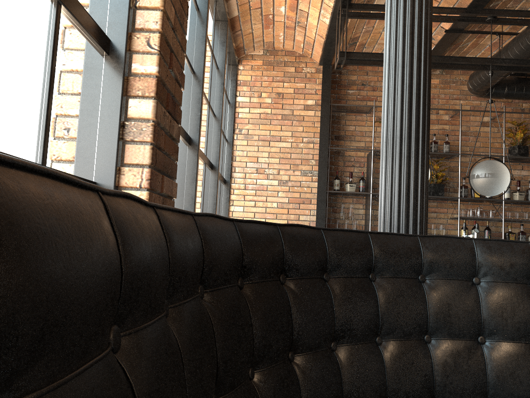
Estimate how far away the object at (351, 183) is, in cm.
610.0
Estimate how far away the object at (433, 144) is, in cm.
613.5
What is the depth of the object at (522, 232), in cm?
600.6
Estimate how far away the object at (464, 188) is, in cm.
607.5
